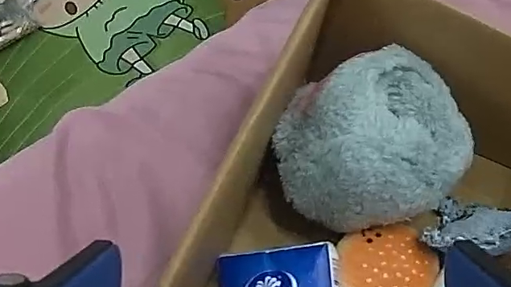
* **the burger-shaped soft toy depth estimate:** 10.3 inches
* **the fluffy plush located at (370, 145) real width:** 3.6 inches
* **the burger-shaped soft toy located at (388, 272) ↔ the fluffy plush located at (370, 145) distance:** 2.5 inches
